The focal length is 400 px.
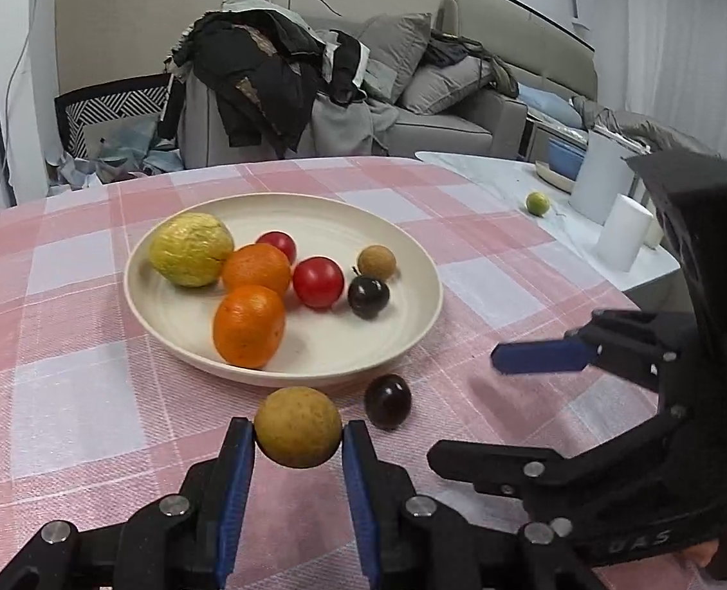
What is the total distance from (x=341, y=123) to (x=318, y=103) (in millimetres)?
111

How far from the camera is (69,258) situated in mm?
297

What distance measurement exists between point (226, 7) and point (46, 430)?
1507 millimetres

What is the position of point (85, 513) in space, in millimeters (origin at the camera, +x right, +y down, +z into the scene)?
(-133, 107, 136)

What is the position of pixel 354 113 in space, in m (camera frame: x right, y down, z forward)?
(-0.011, -0.663, 1.339)

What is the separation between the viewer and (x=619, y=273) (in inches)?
30.21

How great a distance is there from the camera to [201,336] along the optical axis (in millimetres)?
247

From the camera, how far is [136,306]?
0.721ft

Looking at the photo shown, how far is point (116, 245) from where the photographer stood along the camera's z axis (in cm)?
32.5

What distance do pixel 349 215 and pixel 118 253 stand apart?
0.732 ft

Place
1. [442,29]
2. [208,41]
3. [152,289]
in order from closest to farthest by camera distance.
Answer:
[152,289]
[208,41]
[442,29]

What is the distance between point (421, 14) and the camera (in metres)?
1.636

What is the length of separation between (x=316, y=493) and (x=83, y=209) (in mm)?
420

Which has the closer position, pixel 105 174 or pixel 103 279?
pixel 103 279

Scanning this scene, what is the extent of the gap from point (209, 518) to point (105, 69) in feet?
7.977

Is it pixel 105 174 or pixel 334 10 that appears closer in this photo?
pixel 105 174

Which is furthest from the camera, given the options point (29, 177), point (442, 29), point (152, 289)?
point (442, 29)

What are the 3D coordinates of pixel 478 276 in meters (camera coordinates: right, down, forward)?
(0.115, -0.020, 0.384)

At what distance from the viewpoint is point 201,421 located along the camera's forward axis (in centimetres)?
20.0

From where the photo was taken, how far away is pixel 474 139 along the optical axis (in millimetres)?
1761

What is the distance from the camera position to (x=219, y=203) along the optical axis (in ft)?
1.156

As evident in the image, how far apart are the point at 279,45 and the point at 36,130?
970mm

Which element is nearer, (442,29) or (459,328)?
(459,328)
